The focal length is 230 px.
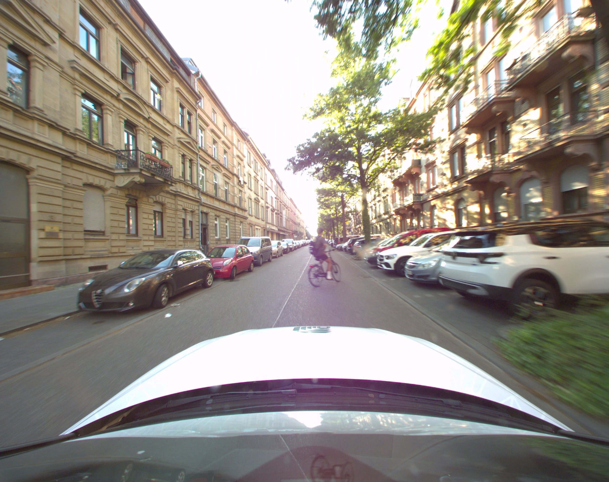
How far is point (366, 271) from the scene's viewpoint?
414 inches

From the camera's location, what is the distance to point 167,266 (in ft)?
20.2

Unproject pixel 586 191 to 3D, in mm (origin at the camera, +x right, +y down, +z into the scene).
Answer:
(11152, -1895, 9151)

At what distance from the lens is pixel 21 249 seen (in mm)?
7319

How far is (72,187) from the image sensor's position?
28.5ft

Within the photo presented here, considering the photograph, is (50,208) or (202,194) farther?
(202,194)

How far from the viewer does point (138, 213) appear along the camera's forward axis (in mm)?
12069

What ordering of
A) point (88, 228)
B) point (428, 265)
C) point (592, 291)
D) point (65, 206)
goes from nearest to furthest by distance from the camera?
point (592, 291)
point (428, 265)
point (65, 206)
point (88, 228)

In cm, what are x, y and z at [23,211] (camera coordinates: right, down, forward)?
(-943, -91, 752)

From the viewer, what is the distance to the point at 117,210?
1069 centimetres

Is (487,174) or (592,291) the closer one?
(592,291)

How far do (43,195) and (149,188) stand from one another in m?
4.86

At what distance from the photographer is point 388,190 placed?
110 feet

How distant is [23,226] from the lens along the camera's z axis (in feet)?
24.6

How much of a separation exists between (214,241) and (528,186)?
21612 millimetres

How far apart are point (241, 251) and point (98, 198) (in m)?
6.55

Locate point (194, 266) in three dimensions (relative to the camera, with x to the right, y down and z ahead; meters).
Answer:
(-3.68, 0.83, 7.32)

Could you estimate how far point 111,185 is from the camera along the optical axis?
10.4 meters

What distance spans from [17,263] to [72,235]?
165 centimetres

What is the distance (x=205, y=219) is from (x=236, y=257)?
1105 centimetres

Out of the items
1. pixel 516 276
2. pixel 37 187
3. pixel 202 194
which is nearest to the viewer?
pixel 516 276

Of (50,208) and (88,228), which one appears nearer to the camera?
(50,208)

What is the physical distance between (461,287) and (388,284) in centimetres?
318
